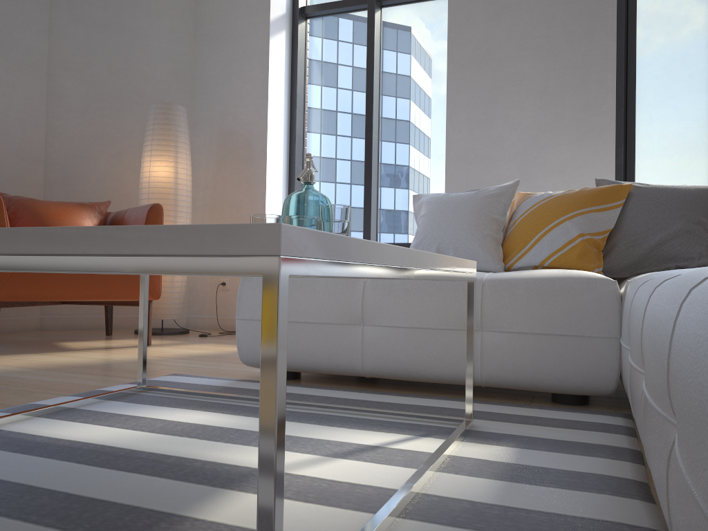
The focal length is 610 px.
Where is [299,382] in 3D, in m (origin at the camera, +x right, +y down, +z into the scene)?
(-0.20, 0.44, 2.30)

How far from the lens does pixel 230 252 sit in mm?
629

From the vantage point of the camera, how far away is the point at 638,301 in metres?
1.23

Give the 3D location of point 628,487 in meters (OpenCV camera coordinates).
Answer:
(0.51, 0.41, 1.14)

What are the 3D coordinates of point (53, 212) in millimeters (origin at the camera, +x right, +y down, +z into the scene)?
(-1675, -295, 3418)

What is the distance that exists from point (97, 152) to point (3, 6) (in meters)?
1.05

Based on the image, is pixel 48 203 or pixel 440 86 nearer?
pixel 48 203

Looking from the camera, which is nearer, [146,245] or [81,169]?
[146,245]

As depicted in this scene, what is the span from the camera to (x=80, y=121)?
433cm

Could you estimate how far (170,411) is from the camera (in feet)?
5.62

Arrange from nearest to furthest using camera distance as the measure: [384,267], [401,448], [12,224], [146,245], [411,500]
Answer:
[146,245], [384,267], [411,500], [401,448], [12,224]

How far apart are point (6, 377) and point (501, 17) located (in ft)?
10.9

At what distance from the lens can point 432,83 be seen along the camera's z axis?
445 centimetres

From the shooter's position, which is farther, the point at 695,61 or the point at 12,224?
the point at 695,61

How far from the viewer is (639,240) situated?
2418mm

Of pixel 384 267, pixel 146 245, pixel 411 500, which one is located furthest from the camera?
pixel 411 500

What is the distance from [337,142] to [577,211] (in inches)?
101

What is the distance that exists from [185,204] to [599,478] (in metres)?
3.46

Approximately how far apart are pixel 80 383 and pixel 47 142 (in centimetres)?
267

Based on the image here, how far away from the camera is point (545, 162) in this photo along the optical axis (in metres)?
3.70

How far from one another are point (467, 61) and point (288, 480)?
10.9 feet

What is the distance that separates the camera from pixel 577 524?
37.9 inches

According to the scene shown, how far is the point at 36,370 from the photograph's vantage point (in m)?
2.45
